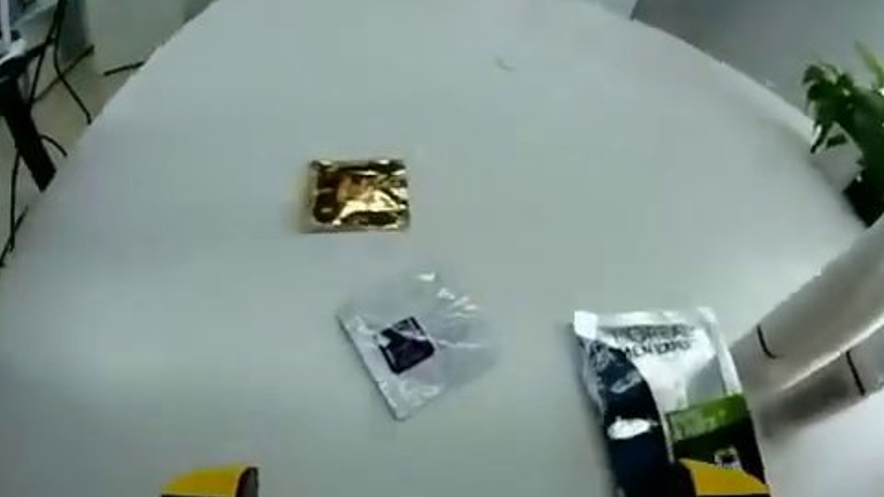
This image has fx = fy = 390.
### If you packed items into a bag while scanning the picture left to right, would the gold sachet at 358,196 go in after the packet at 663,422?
no

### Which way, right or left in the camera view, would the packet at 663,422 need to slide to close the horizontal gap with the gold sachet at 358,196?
left

